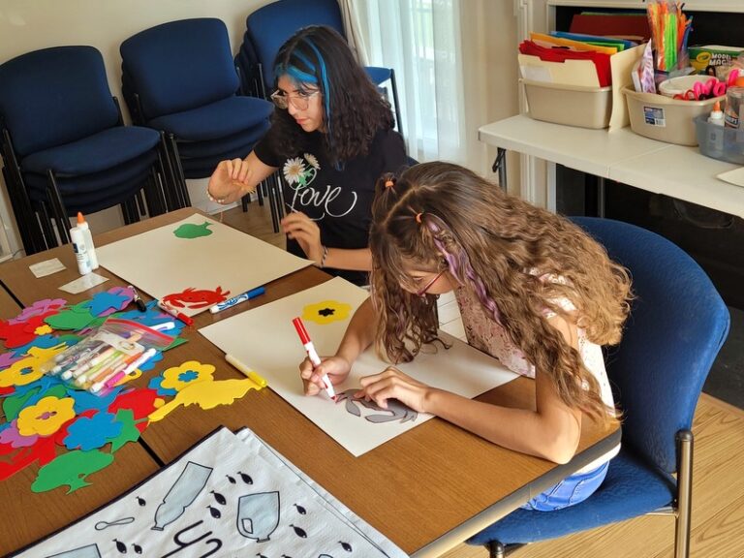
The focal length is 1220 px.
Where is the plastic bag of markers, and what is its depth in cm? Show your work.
Pixel: (107, 356)
Edge pixels: (45, 373), (169, 335)
Size in pixels = sqrt((169 - 45)^2 + (373 - 335)^2) = 130 px
Real size: about 20.9 cm
Depth = focal length * real size / size in pixels = 1220 * 20.9 / 130 = 196.1 cm
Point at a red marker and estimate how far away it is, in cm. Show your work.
Pixel: (313, 355)
Edge pixels: (294, 318), (334, 400)
Size in pixels = sqrt((334 - 294)^2 + (400 - 318)^2) = 91 px
Real size: about 13.7 cm
Depth = focal length * real size / size in pixels = 1220 * 13.7 / 91 = 183.7 cm
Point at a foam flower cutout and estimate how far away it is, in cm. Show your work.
Pixel: (46, 417)
Edge pixels: (18, 428), (74, 404)
Size in pixels = sqrt((74 - 18)^2 + (428 - 404)^2) = 61 px
Real size: about 9.2 cm
Depth = focal length * real size / size in pixels = 1220 * 9.2 / 61 = 184.0 cm
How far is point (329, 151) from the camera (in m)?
2.465
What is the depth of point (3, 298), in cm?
229.9
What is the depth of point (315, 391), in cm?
183.1
